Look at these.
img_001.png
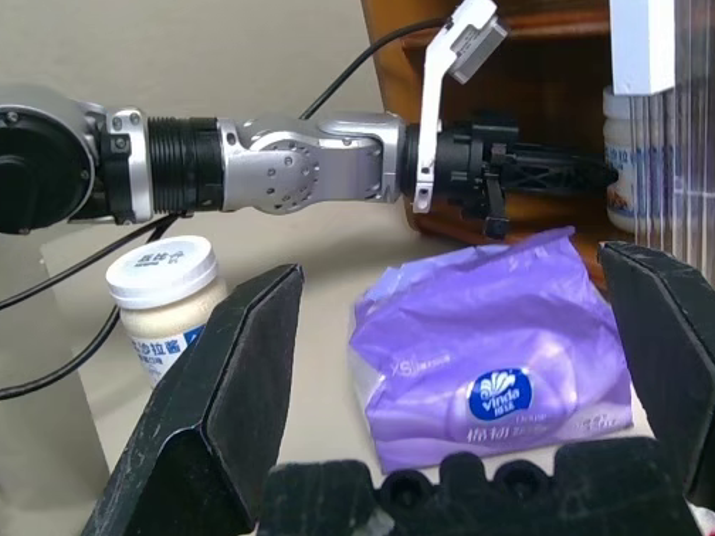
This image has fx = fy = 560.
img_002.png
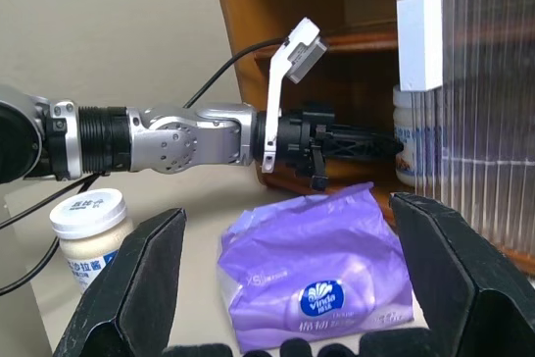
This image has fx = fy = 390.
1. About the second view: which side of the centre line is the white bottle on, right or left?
left
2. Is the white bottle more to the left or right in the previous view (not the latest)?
left
